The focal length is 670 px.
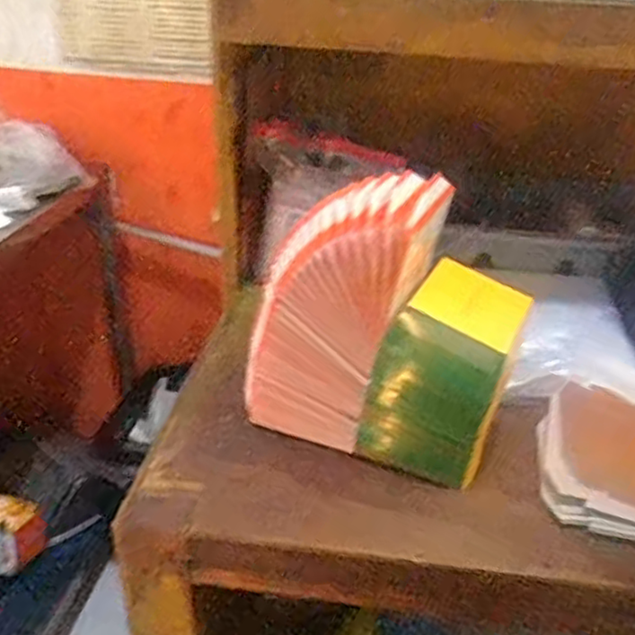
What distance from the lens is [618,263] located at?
0.865 metres

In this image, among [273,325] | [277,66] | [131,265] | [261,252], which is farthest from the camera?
[131,265]

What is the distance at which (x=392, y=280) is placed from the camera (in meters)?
0.556

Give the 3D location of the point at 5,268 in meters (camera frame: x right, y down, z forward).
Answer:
(-0.568, -0.091, 1.250)

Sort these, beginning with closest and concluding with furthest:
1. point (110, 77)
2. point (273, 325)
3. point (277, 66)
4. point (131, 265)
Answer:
point (273, 325) → point (277, 66) → point (110, 77) → point (131, 265)

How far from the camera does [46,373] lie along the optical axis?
130.6 cm

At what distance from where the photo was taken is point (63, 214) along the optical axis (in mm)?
1244

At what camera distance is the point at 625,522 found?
1.818ft

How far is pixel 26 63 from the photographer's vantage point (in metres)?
1.241

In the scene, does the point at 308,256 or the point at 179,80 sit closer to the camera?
the point at 308,256

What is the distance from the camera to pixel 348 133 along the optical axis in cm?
80.5

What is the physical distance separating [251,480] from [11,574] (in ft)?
2.777

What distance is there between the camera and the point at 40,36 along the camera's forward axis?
1204 mm

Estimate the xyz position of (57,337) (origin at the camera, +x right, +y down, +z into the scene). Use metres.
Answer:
(-0.495, 0.037, 1.307)

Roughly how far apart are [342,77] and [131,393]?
850 mm

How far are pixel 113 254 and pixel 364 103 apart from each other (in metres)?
0.704

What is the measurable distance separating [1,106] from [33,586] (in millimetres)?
865

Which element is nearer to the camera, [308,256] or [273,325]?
[308,256]

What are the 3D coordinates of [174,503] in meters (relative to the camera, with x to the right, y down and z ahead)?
(-0.124, 0.161, 0.593)

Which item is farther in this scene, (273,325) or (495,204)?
(495,204)

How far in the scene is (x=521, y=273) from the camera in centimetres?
91.2

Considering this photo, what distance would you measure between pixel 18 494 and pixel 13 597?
0.179m

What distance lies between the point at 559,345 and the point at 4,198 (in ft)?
2.629
